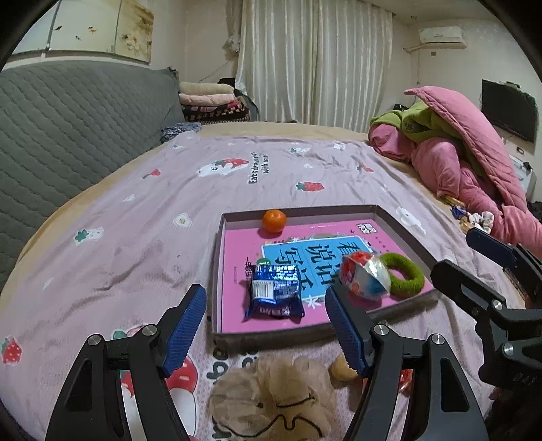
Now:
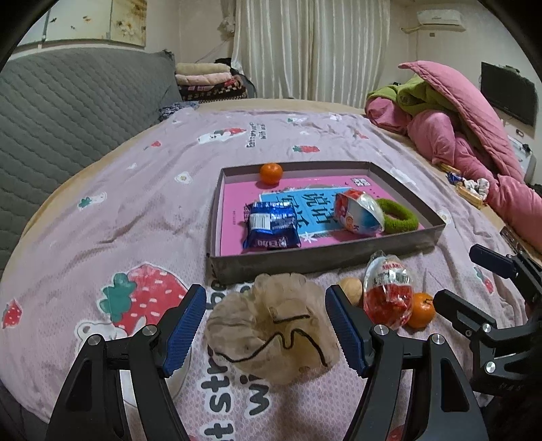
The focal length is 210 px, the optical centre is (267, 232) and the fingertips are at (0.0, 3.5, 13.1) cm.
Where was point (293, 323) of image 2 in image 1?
[295, 409]
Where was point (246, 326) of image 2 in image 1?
[249, 404]
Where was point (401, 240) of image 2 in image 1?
[406, 303]
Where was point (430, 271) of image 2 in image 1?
[432, 329]
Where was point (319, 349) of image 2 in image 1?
[318, 428]
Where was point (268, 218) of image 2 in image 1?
[271, 286]
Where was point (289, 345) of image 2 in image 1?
[290, 427]
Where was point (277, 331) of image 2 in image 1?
[279, 413]
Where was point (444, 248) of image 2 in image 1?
[447, 302]
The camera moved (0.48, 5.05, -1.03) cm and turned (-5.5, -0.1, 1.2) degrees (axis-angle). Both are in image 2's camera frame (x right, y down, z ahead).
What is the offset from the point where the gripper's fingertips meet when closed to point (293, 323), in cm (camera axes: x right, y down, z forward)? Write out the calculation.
Same point in image 1: (295, 409)
Lens distortion: too large to triangulate
Depth by eye ~ 12.8 cm
Right of the camera ~ 1.7 cm
Down from the camera ~ 6.0 cm
Offset = (right, down, depth) - fingertips = (1.7, 6.0, 12.8) - (0.0, 3.5, 13.1) = (1.7, 2.5, -0.3) cm
Is that point where the fingertips would close? no
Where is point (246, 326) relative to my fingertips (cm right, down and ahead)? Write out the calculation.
Same point in image 1: (249, 404)
Lens distortion: too large to triangulate
Depth by eye ~ 13.9 cm
Right of the camera ~ -1.6 cm
Down from the camera ~ 6.7 cm
Offset = (right, down, depth) - fingertips = (-1.6, 6.7, 13.9) - (0.0, 3.5, 13.1) = (-1.6, 3.2, 0.8) cm
Is that point where the fingertips would close? no
